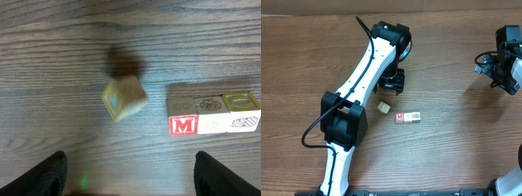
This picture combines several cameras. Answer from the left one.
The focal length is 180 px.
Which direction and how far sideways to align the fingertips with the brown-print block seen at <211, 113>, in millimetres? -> Right 86 mm.
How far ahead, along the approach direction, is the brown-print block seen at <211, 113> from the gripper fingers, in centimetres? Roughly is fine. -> 8 cm.
